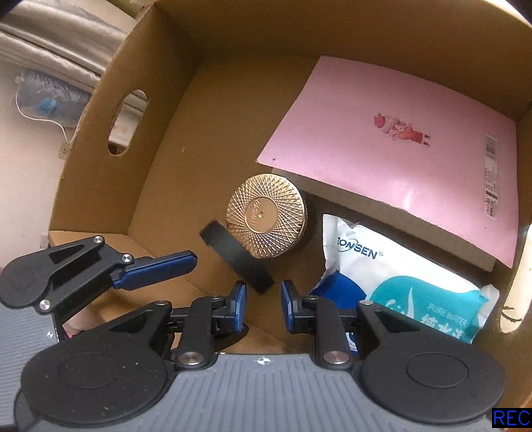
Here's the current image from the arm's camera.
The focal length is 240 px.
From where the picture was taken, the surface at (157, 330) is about 7.2 centimetres away.
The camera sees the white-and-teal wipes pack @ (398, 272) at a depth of 11.1 centimetres.
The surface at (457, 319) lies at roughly 9.1 centimetres from the camera.
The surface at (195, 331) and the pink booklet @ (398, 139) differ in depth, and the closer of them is the surface at (195, 331).
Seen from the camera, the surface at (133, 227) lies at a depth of 28.8 centimetres.
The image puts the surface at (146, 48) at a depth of 19.2 centimetres.
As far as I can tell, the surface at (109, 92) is 18.8 centimetres from the camera.
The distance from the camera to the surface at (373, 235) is 12.5 centimetres.
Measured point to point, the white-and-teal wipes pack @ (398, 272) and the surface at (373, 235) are 2.5 centimetres apart.
